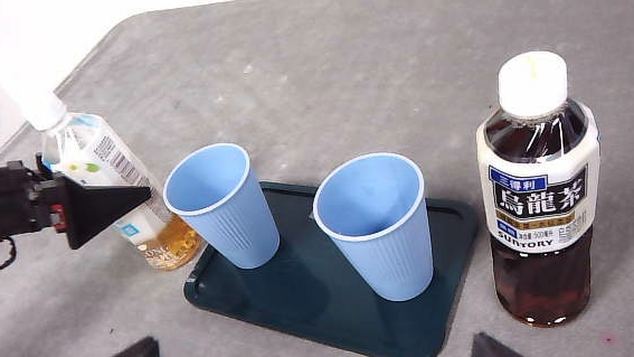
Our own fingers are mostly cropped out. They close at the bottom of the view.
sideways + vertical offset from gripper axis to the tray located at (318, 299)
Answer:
0.2cm right / 14.9cm down
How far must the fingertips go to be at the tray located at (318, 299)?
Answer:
roughly 32.9cm
